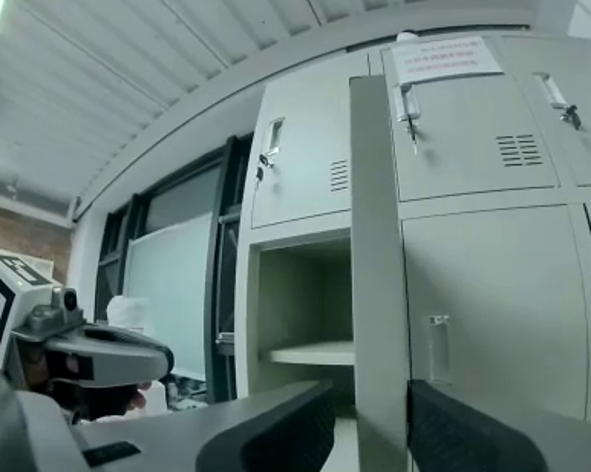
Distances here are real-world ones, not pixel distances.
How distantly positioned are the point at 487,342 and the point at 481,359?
2.4 cm

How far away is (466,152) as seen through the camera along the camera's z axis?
296mm

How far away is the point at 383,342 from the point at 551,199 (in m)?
0.36

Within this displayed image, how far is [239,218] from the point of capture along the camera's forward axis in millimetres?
1560

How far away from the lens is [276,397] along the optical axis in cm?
8.4

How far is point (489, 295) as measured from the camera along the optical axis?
0.23 m

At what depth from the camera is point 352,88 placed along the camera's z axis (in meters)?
0.14

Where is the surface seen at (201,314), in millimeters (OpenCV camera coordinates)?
(-695, 541, 1637)

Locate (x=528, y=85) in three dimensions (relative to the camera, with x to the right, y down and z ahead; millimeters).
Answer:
(403, -315, 261)

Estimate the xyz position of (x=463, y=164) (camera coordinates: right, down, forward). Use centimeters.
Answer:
(25.0, -12.1, 29.4)

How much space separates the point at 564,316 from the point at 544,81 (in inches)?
17.51

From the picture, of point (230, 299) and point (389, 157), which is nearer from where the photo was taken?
point (389, 157)

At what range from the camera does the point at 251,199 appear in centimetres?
50.6

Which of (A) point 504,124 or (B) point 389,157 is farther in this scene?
(A) point 504,124

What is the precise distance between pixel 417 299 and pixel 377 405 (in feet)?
0.76

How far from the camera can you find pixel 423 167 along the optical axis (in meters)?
0.33

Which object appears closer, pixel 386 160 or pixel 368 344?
pixel 368 344

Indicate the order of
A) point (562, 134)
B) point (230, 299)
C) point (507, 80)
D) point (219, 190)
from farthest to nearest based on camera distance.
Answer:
point (219, 190)
point (230, 299)
point (507, 80)
point (562, 134)

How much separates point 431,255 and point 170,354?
1.066 feet

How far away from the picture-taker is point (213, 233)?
162.0 cm

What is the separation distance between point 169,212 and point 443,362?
105.30 inches

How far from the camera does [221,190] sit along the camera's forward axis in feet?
5.62

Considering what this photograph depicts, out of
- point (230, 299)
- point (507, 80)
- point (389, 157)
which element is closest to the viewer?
point (389, 157)
